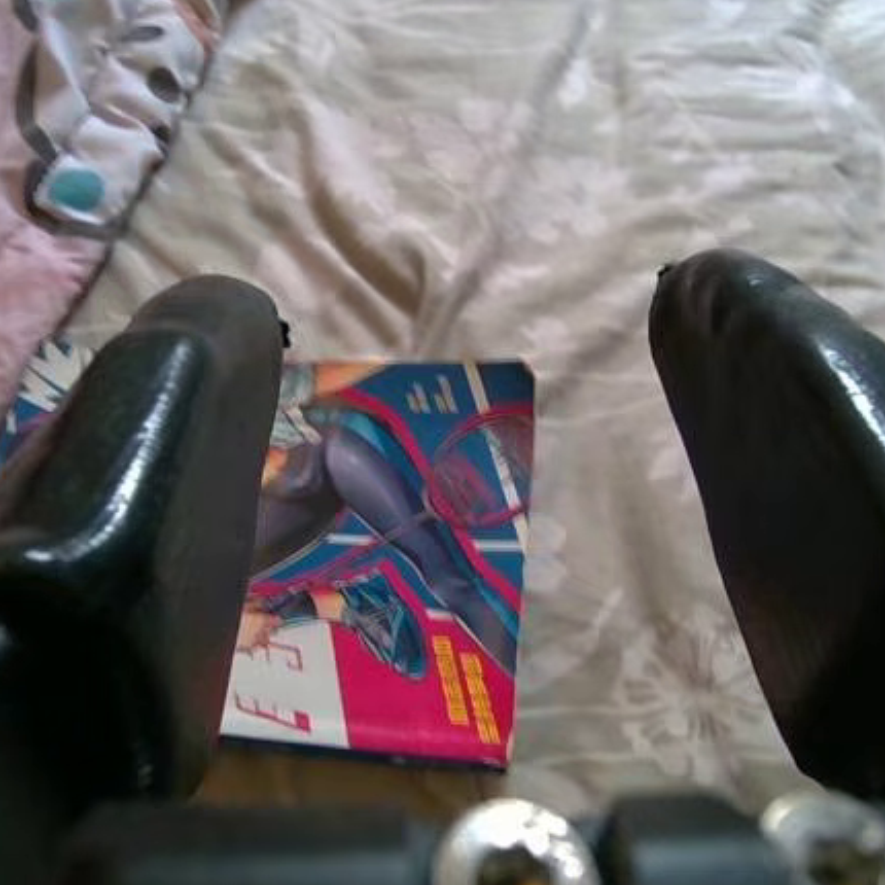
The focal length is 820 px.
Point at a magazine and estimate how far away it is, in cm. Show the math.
Position in the image: (387, 550)
Edge pixels: (365, 752), (403, 365)
Apparent size = √((403 − 365)² + (752 − 365)²) = 389 px
Physical size ≈ 14.7 cm
Depth = focal length × physical size ÷ apparent size = 820 × 14.7 ÷ 389 = 31.0 cm
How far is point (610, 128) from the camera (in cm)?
44.6
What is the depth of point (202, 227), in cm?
40.5
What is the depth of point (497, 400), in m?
0.316
